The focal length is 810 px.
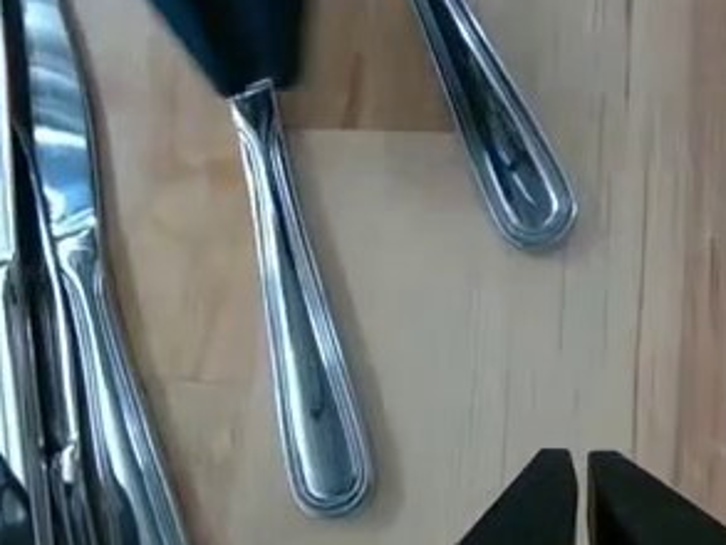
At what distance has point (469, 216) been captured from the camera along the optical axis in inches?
7.95

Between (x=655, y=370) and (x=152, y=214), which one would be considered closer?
(x=655, y=370)

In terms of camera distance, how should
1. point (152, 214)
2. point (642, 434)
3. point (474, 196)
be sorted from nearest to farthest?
1. point (642, 434)
2. point (474, 196)
3. point (152, 214)

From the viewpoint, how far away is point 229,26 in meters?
0.18

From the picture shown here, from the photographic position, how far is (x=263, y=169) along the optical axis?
21.9cm

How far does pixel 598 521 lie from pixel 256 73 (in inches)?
5.38

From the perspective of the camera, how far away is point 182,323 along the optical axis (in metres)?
0.21

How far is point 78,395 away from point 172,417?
0.03 meters

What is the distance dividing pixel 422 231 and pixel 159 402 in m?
0.08

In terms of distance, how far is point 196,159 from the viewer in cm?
22.7

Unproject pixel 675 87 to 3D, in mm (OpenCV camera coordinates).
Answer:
(79, -47, 196)

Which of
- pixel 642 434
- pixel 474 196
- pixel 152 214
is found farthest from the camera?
pixel 152 214

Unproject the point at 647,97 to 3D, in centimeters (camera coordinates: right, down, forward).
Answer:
(7.2, -4.4, 19.8)

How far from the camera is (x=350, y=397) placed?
0.20 m

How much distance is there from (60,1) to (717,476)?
0.22 m

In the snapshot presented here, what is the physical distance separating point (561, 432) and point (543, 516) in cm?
10.7

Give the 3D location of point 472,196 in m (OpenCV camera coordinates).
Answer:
(0.028, -0.019, 0.203)

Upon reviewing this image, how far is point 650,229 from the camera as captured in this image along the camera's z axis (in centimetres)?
18.9

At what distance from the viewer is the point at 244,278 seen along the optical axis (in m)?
0.21

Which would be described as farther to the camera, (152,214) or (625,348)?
(152,214)

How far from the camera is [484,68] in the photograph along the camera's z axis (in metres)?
0.21

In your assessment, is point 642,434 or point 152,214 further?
point 152,214

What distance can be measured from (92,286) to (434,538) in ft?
0.36
